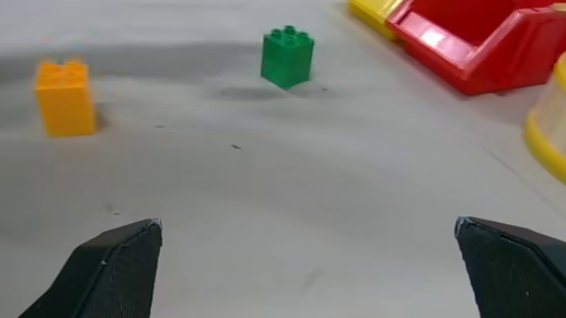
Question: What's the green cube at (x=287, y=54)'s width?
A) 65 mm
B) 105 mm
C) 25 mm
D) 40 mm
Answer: D

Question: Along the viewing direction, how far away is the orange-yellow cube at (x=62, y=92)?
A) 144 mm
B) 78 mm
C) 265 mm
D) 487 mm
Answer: C

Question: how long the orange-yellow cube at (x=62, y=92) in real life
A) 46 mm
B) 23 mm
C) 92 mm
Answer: A

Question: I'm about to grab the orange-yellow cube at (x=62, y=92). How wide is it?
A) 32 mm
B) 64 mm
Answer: A

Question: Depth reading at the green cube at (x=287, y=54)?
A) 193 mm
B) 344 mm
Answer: B

